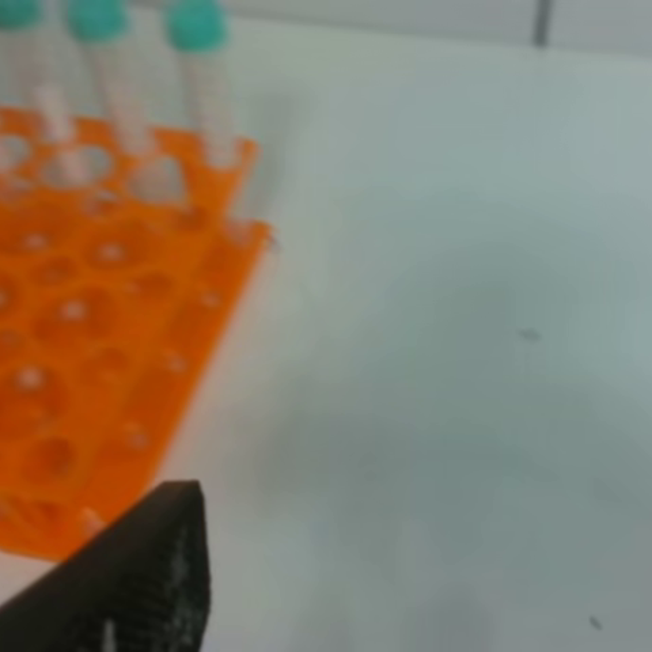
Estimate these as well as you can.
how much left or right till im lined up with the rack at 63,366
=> left by 4.7 inches
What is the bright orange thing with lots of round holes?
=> A test tube rack
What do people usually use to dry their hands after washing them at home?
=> A towel
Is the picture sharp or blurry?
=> Quite blurry
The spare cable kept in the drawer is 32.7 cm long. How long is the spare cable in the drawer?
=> 32.7 cm
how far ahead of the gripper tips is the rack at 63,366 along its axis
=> about 5.9 inches
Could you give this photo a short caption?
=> Capped tubes in an orange rack
